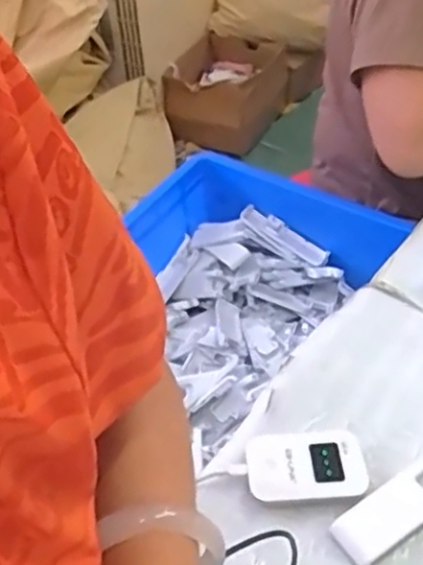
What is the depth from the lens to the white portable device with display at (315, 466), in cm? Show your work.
Opposite edges: (246, 470), (365, 462)
Physical size parallel to the image plane ≈ 10.0 cm
Size in pixels = √((365 - 246)² + (470 - 462)²) = 119 px
Focal length ≈ 660 px
Depth = focal length · physical size / size in pixels = 660 · 10.0 / 119 = 55.5 cm
